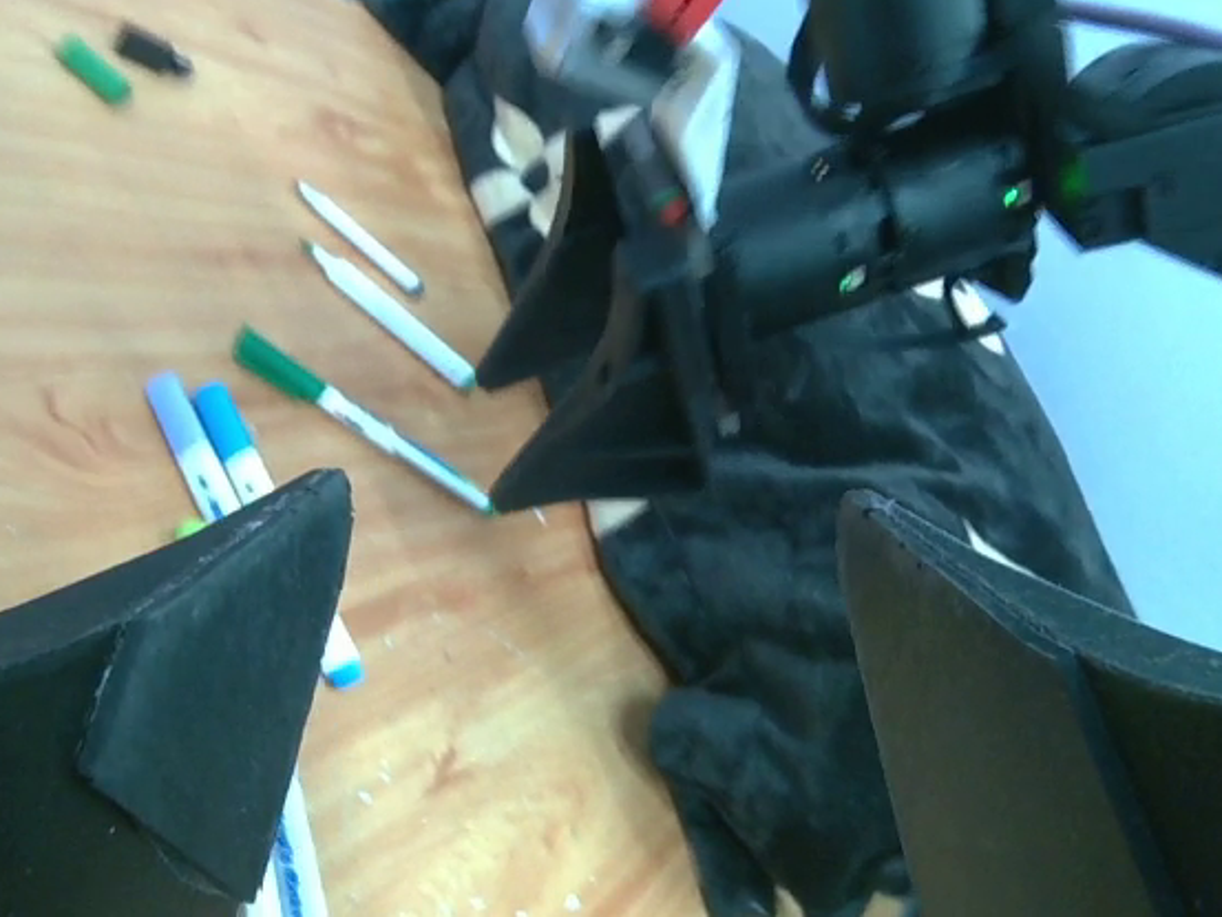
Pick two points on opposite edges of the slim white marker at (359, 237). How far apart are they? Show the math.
Physical size ≈ 8.6 cm
Opposite edges: (296, 182), (422, 293)
Size in pixels = √((422 - 296)² + (293 - 182)²) = 168 px
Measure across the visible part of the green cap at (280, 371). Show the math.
Physical size ≈ 4.0 cm
Opposite edges: (236, 340), (317, 398)
Size in pixels = √((317 - 236)² + (398 - 340)²) = 100 px
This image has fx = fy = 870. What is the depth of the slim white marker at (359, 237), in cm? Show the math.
Distance from the camera = focal length · physical size / size in pixels = 870 · 8.6 / 168 = 44.5 cm
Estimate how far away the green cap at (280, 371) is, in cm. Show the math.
Distance from the camera = focal length · physical size / size in pixels = 870 · 4.0 / 100 = 34.8 cm
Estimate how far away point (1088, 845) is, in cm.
7.3
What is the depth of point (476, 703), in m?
0.345
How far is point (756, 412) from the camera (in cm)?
44.2
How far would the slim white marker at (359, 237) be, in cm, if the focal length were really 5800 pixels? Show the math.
Distance from the camera = focal length · physical size / size in pixels = 5800 · 8.6 / 168 = 296.9 cm
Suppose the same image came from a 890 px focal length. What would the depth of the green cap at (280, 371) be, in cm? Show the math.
Distance from the camera = focal length · physical size / size in pixels = 890 · 4.0 / 100 = 35.6 cm
